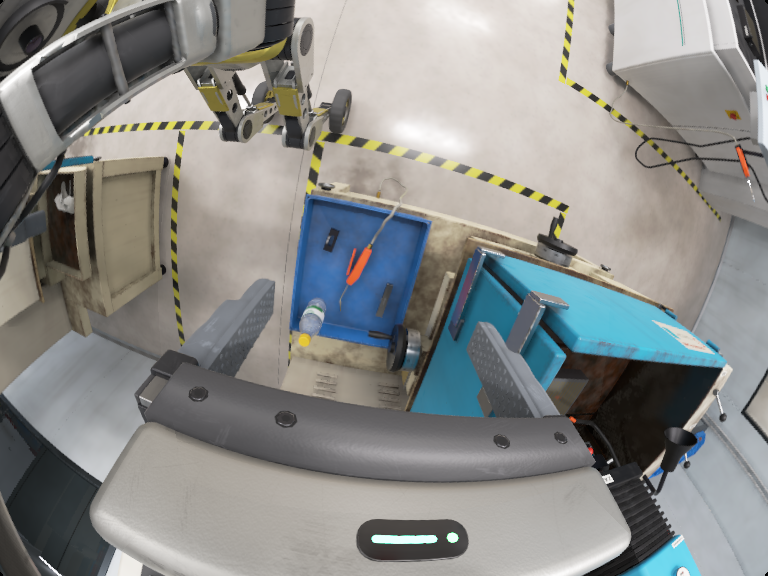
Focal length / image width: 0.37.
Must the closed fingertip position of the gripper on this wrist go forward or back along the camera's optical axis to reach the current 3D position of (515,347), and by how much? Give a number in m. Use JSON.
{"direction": "forward", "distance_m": 0.164}

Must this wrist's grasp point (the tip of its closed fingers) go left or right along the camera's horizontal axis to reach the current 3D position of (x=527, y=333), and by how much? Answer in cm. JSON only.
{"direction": "right", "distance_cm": 16.8}

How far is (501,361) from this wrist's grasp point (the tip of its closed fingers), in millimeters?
68

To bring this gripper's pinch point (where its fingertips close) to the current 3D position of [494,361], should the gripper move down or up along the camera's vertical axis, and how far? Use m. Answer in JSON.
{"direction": "down", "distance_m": 0.019}

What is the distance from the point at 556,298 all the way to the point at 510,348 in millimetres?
84

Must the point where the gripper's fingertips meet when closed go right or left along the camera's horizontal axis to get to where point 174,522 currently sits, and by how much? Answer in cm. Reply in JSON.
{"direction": "left", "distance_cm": 2.8}

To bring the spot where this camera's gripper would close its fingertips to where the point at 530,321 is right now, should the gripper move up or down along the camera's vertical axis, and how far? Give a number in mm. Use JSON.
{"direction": "down", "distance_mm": 22}

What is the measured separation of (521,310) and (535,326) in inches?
1.24

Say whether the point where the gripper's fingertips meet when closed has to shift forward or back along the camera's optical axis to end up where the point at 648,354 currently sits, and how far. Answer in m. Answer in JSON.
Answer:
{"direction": "forward", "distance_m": 0.118}

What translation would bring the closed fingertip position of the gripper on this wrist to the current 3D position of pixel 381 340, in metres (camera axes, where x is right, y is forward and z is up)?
(-0.004, 0.796, -0.159)

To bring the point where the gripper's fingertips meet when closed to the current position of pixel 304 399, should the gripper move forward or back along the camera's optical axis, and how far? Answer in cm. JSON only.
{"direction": "back", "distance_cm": 9.2}

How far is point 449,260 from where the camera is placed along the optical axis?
89.0 centimetres

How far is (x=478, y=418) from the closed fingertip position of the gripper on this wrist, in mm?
92

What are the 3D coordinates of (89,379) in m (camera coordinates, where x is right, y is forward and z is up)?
(-2.127, 1.214, -0.661)

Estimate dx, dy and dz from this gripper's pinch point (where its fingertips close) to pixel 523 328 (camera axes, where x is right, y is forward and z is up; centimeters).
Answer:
(16.8, 15.7, -3.1)

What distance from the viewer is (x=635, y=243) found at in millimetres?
1464

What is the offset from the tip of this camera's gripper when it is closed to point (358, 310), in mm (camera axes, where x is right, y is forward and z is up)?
(-80, 793, -58)

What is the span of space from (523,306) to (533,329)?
0.110 feet

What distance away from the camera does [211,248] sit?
1414mm

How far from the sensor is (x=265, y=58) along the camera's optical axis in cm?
41.5
